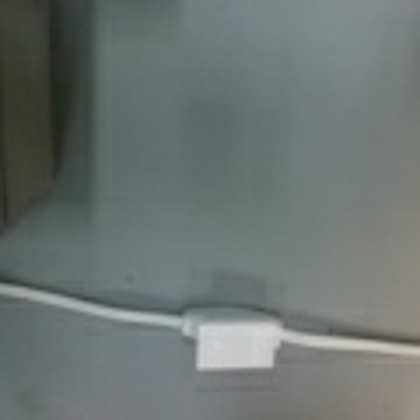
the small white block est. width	0.033 metres
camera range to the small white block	0.296 metres
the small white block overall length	0.049 metres
